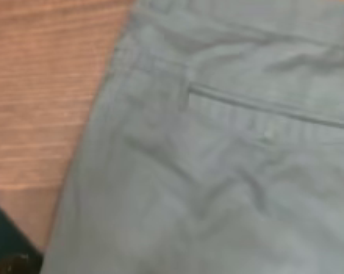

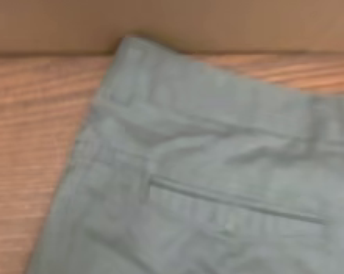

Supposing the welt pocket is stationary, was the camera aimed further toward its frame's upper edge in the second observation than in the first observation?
yes
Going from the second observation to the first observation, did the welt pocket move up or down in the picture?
up
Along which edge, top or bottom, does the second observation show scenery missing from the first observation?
top
